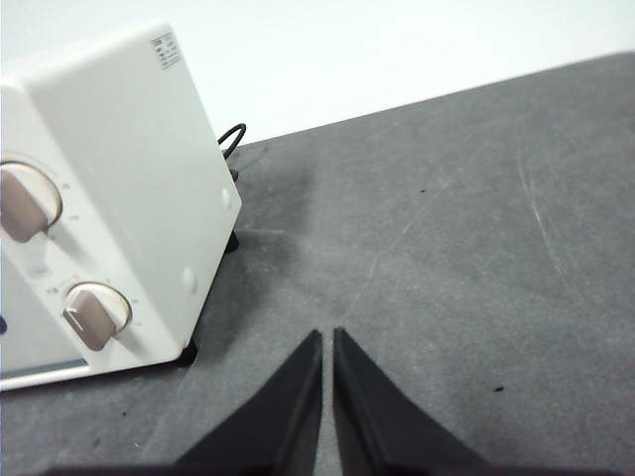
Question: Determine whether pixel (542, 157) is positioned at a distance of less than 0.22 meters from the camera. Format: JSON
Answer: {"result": false}

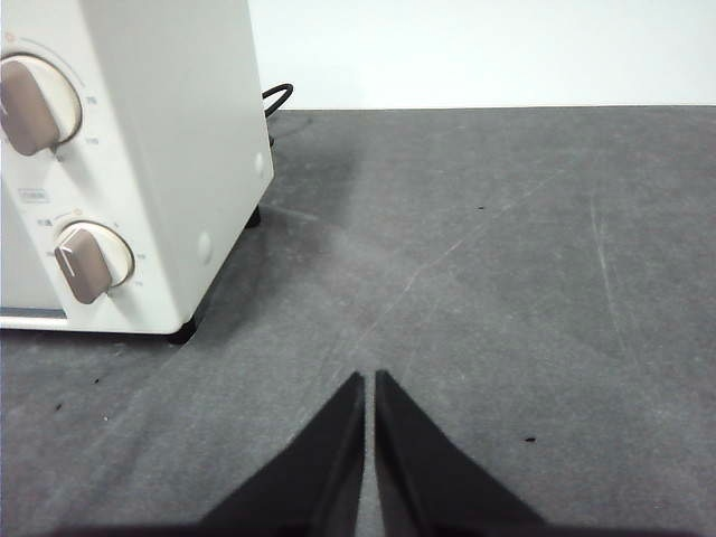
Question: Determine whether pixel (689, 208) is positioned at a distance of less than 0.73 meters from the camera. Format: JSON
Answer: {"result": true}

